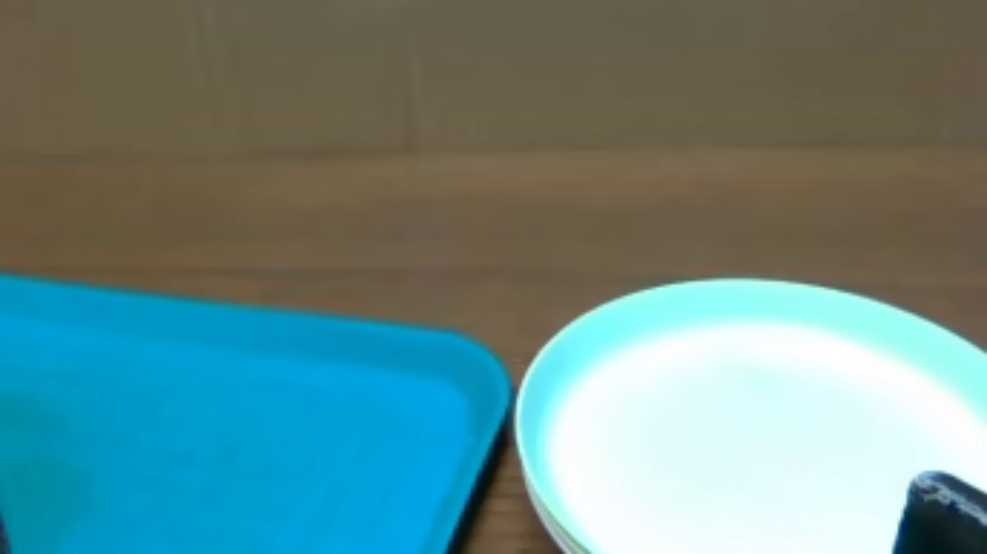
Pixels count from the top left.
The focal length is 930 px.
[request] How much approach distance remains between the fingertips and the tray at (233, 452)?
[reply] 23.0 cm
[request] Looking down from my wrist, is the tray at (233, 452) off to my left? Answer yes or no.
[reply] Yes
